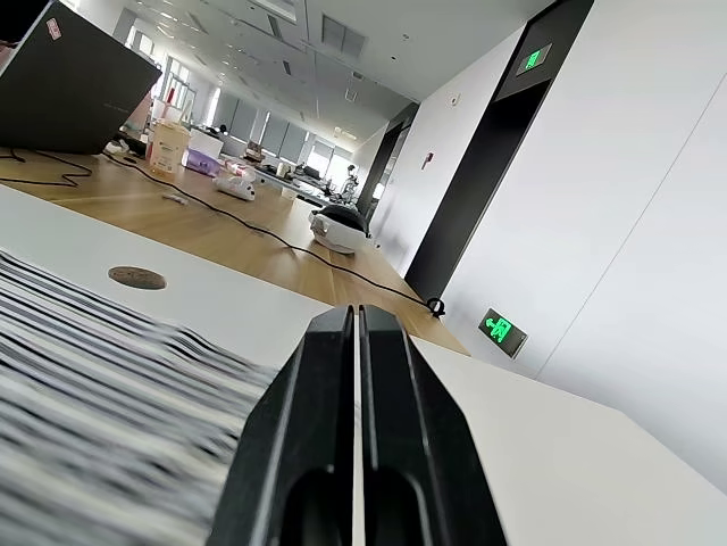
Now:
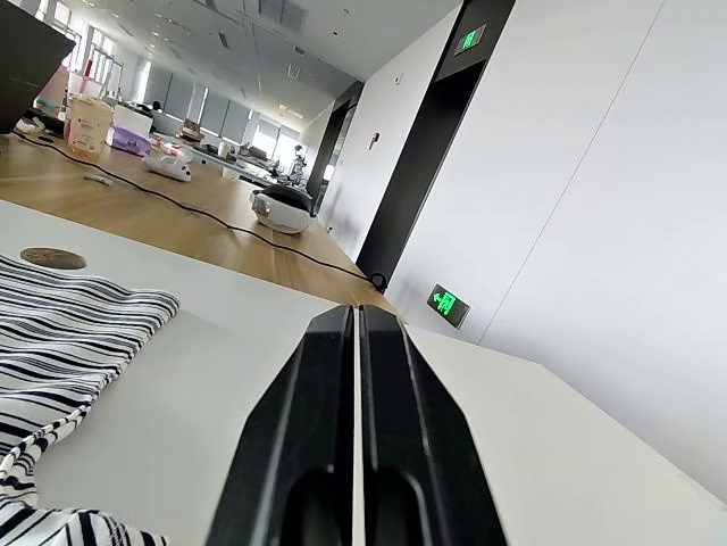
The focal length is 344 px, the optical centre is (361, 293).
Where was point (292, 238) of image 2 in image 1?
[347, 258]
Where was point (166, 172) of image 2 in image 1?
[233, 192]
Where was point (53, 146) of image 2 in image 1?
[136, 166]
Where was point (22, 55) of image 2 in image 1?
[112, 81]
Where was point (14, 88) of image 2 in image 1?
[106, 113]
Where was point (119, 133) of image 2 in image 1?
[193, 155]
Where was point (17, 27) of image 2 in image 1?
[108, 55]
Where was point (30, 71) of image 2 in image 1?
[118, 96]
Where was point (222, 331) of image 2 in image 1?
hidden
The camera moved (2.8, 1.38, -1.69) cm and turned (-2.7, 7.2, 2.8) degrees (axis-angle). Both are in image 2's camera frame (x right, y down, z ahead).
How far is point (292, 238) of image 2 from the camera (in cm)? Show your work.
Match in image 1: (347, 258)
Lens distortion: small
With the camera's turn undone = (347, 258) rotated by (2.7, -7.2, -2.8) degrees = (301, 243)
Shift in x = 301 - 292 = 9 px, too small to triangulate
Estimated depth ~ 84.6 cm
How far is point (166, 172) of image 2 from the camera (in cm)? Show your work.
Match in image 1: (233, 192)
Lens distortion: small
With the camera's turn undone = (233, 192) rotated by (2.7, -7.2, -2.8) degrees = (173, 176)
Shift in x = 173 - 166 = 7 px, too small to triangulate
Estimated depth ~ 94.7 cm
